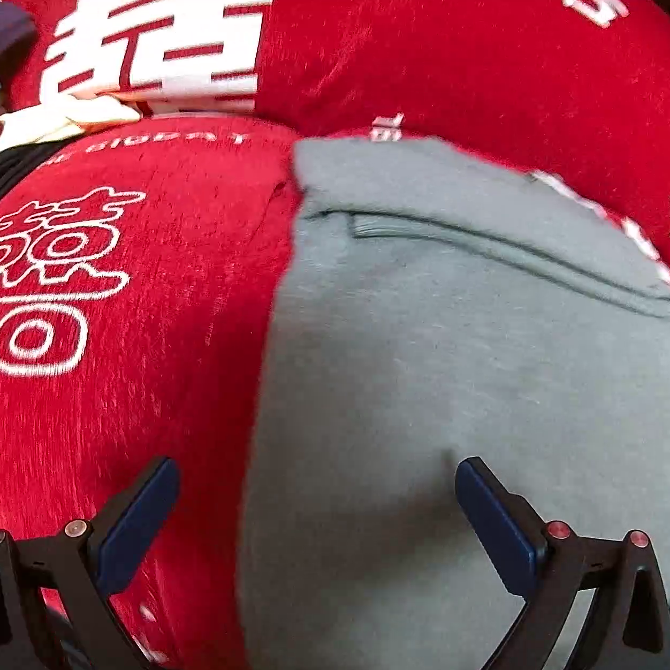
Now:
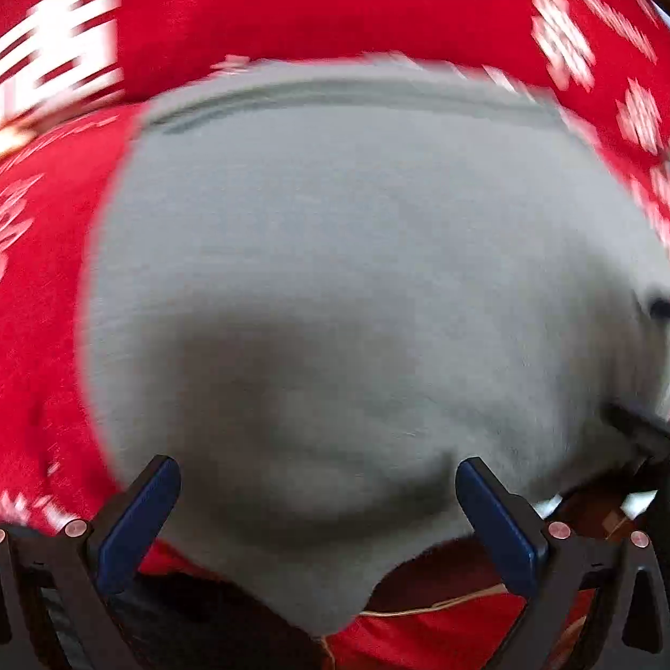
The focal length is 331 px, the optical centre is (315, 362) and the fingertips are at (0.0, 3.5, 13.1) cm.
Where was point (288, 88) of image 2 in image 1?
[472, 232]
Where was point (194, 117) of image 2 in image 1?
[370, 227]
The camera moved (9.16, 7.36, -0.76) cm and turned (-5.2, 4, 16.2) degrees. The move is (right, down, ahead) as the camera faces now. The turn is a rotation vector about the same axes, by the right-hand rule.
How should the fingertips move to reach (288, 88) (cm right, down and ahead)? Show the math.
Match in image 1: (472, 232)
Lens distortion: too large to triangulate
Estimated depth: about 16.8 cm
Right of the camera: about -1.8 cm
Down from the camera: about -18.7 cm
Offset = (right, down, depth) - fingertips = (-1.8, -18.7, 16.8) - (0.0, 3.5, 13.1) = (-1.8, -22.2, 3.7) cm
Between the fingers? no
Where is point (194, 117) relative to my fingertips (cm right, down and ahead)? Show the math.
Match in image 1: (370, 227)
Lens distortion: too large to triangulate
Estimated depth: about 16.2 cm
Right of the camera: about -7.9 cm
Down from the camera: about -16.0 cm
Offset = (right, down, depth) - fingertips = (-7.9, -16.0, 16.2) - (0.0, 3.5, 13.1) = (-7.9, -19.5, 3.1) cm
Between the fingers? no
